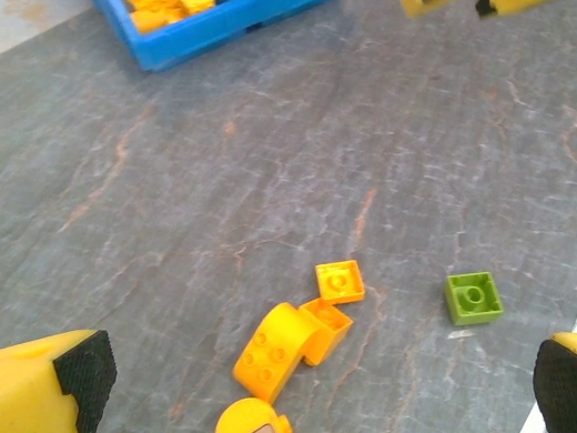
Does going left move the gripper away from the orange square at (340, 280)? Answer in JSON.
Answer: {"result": true}
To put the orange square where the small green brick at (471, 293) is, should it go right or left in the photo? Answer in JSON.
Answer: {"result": "right"}
